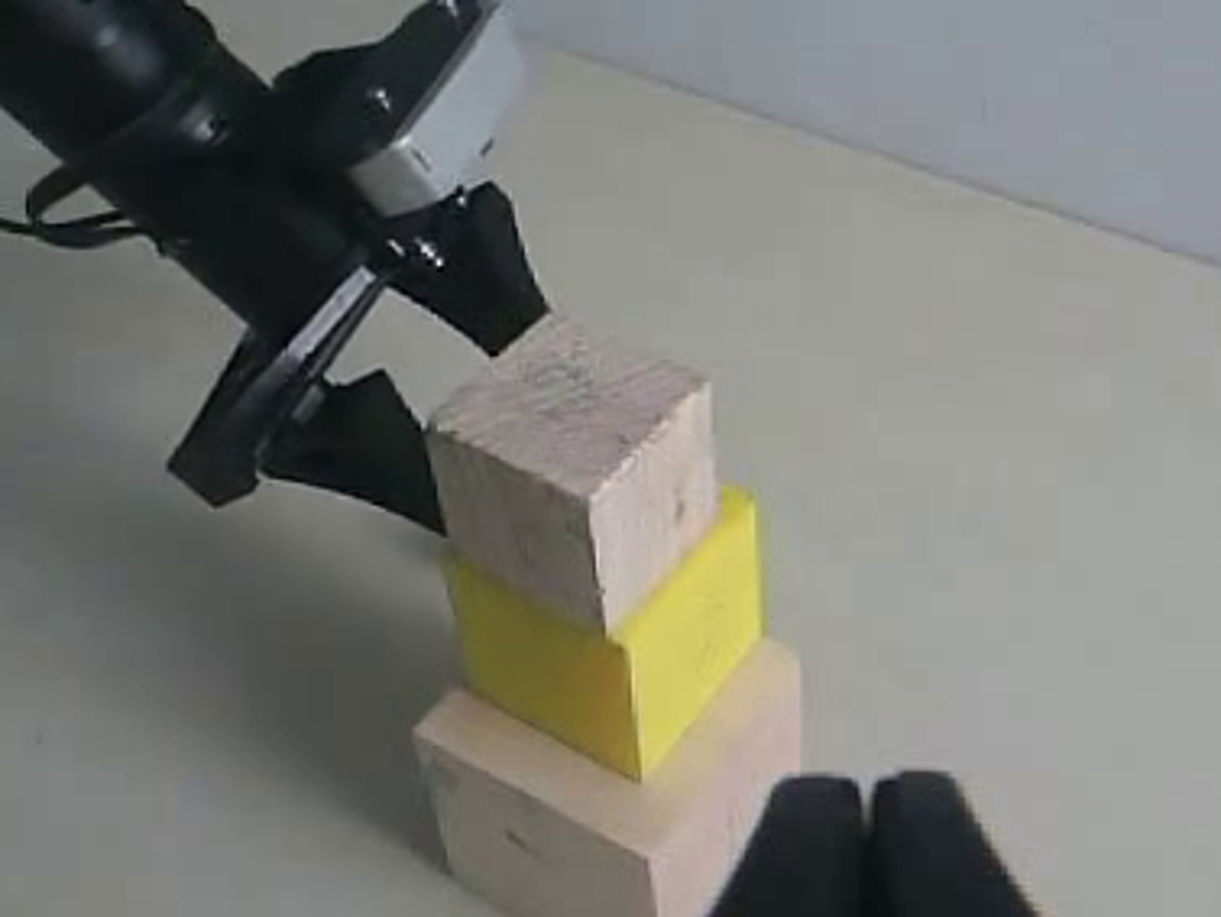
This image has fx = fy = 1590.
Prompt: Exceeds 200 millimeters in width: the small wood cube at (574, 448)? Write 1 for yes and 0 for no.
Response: 0

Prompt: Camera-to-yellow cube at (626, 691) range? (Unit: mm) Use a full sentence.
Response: From where the picture was taken, the yellow cube at (626, 691) is about 407 millimeters away.

